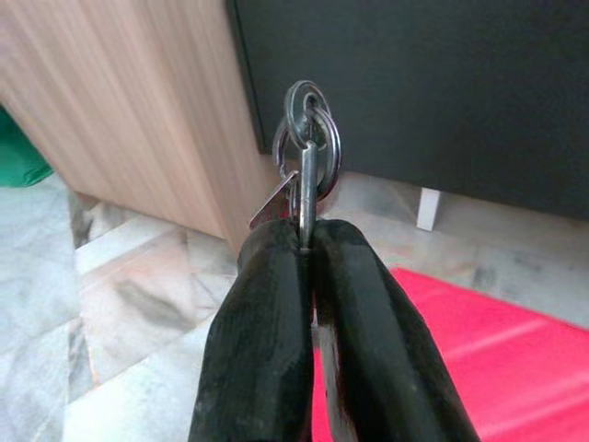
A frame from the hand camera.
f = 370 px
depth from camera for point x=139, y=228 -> 102.9 cm
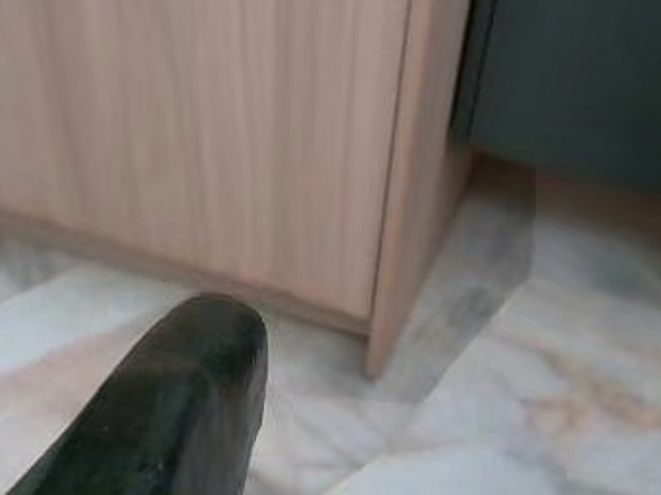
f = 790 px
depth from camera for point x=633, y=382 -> 88.1 cm
